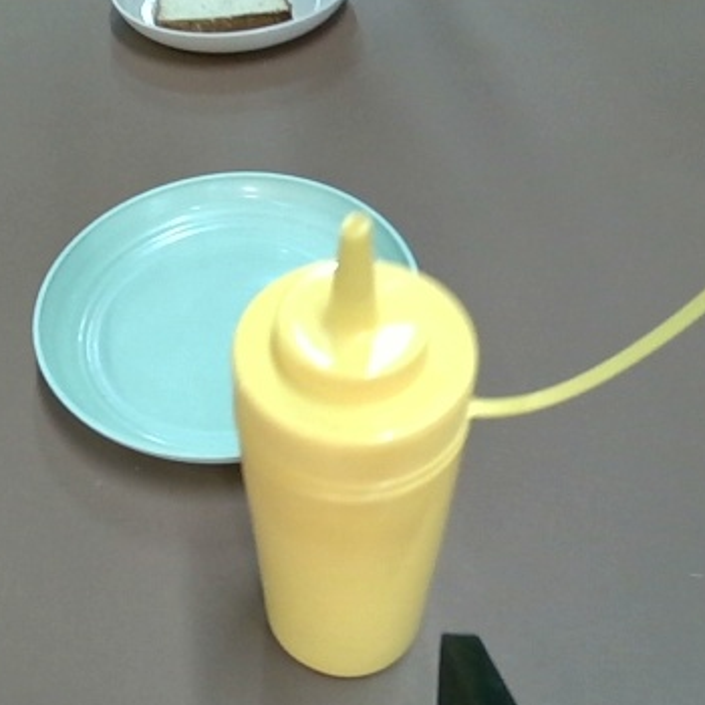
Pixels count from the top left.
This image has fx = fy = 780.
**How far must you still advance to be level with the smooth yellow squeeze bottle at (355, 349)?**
Around 2.3 centimeters to go.

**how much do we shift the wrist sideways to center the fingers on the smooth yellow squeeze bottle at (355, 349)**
For the smooth yellow squeeze bottle at (355, 349): 3.1 centimeters right.

